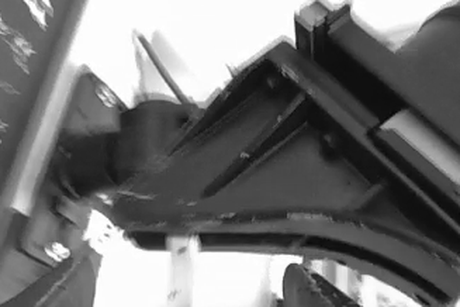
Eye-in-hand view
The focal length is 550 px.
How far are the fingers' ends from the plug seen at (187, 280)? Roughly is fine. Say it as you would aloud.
fifty-one millimetres

